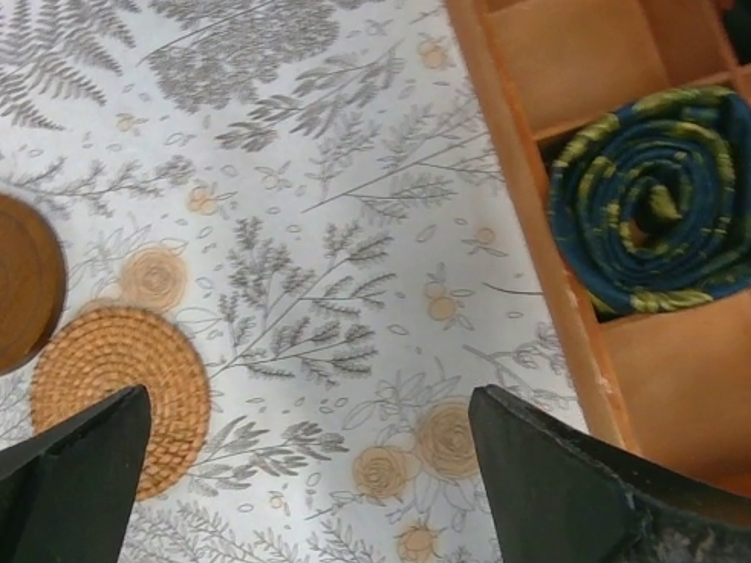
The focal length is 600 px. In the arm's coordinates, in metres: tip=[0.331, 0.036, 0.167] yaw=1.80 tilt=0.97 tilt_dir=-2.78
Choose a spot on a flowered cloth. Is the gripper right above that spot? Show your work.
Flowered cloth: pixel (672, 196)
Going straight down, the gripper lands at: (374, 388)
Error right in the picture ≈ 0.131 m
Error up in the picture ≈ 0.080 m
Picture right, in the arm's axes = (cos(yaw), sin(yaw)) = (cos(1.80), sin(1.80)) = (-0.227, 0.974)
Picture up, in the arm's axes = (-sin(yaw), cos(yaw)) = (-0.974, -0.227)
Move = error right × picture right + error up × picture up = 0.131 × (-0.227, 0.974) + 0.080 × (-0.974, -0.227) = (-0.108, 0.109) m
Target = tip + move = (0.331, 0.036) + (-0.108, 0.109) = (0.223, 0.145) m
Distance to move = √((-0.108)² + 0.109²) = 0.153 m
Lined up (within 0.02 m)? 0.153 ≥ 0.02, so no
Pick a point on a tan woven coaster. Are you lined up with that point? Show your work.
Tan woven coaster: pixel (112, 349)
Going straight down, the gripper lands at: (374, 388)
Error right in the picture ≈ -0.144 m
Error up in the picture ≈ 0.021 m
Picture right, in the arm's axes = (cos(yaw), sin(yaw)) = (cos(1.80), sin(1.80)) = (-0.227, 0.974)
Picture up, in the arm's axes = (-sin(yaw), cos(yaw)) = (-0.974, -0.227)
Move = error right × picture right + error up × picture up = -0.144 × (-0.227, 0.974) + 0.021 × (-0.974, -0.227) = (0.012, -0.145) m
Target = tip + move = (0.331, 0.036) + (0.012, -0.145) = (0.343, -0.109) m
Distance to move = √(0.012² + (-0.145)²) = 0.145 m
Lined up (within 0.02 m)? 0.145 ≥ 0.02, so no
